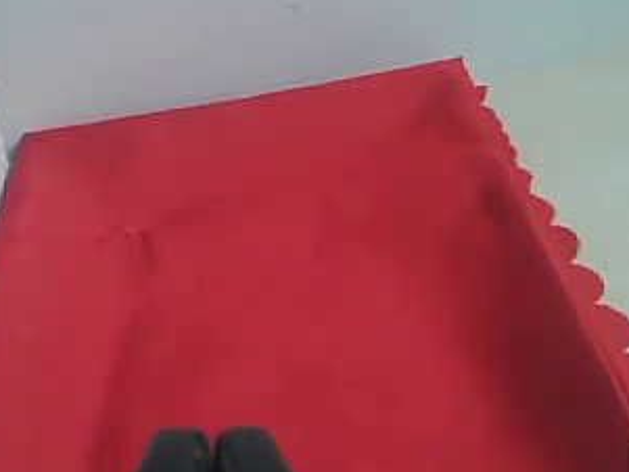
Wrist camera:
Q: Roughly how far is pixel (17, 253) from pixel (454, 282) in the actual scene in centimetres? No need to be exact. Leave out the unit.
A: 24
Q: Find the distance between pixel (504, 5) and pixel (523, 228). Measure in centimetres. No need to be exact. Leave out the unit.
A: 25
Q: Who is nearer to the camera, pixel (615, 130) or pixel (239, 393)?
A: pixel (239, 393)
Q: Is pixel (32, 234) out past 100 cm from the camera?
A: no
